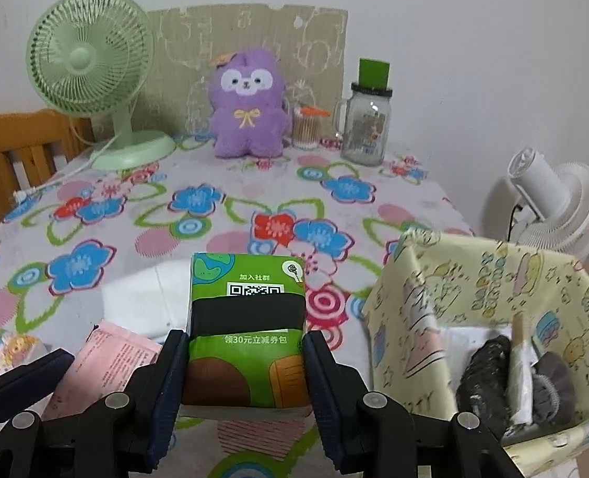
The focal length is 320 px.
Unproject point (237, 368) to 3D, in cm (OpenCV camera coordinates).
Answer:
(-1.9, 4.5, 10.4)

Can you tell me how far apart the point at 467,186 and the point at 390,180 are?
0.369 metres

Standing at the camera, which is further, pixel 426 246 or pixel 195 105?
pixel 195 105

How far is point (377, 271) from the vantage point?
12.81 inches

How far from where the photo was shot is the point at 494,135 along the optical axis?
658 mm

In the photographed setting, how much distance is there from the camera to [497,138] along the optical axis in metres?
0.661

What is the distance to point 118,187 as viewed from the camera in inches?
17.29

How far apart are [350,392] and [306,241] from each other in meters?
0.278

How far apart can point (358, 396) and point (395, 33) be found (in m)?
0.680

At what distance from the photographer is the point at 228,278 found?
0.131 m

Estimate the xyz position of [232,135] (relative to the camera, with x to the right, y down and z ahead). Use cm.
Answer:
(-10.0, -17.6, 51.8)

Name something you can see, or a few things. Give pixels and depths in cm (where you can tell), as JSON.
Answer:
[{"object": "green tissue pack", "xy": [248, 334], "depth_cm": 11.4}, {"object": "white fan", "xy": [556, 193]}, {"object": "open yellow cartoon-print fabric bin", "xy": [561, 287]}]

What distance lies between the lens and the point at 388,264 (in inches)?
8.59

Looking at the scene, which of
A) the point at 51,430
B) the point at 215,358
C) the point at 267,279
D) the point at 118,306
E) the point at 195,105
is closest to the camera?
the point at 51,430

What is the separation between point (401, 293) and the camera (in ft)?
0.610

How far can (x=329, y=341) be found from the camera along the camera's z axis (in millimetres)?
251

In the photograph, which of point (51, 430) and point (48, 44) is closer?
point (51, 430)

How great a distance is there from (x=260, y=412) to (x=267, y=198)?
35.0 centimetres
